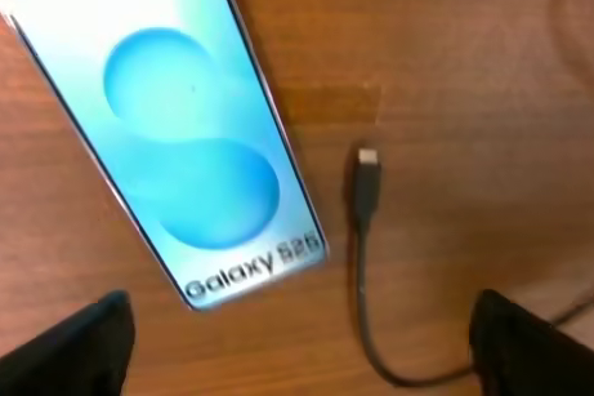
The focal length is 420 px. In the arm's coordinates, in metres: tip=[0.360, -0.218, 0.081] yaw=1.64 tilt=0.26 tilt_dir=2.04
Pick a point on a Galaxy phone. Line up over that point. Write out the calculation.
Galaxy phone: pixel (164, 125)
Going straight down, the gripper lands at: (253, 178)
Gap right in the picture ≈ -0.033 m
Gap up in the picture ≈ 0.024 m
Picture right, in the arm's axes = (cos(yaw), sin(yaw)) = (cos(1.64), sin(1.64)) = (-0.069, 0.998)
Picture up, in the arm's axes = (-sin(yaw), cos(yaw)) = (-0.998, -0.069)
Move = gap right × picture right + gap up × picture up = -0.033 × (-0.069, 0.998) + 0.024 × (-0.998, -0.069) = (-0.022, -0.035) m
Target = tip + move = (0.360, -0.218) + (-0.022, -0.035) = (0.338, -0.253) m
Distance to move = √((-0.022)² + (-0.035)²) = 0.041 m
Already lined up (within 0.02 m)? 0.041 ≥ 0.02, so no
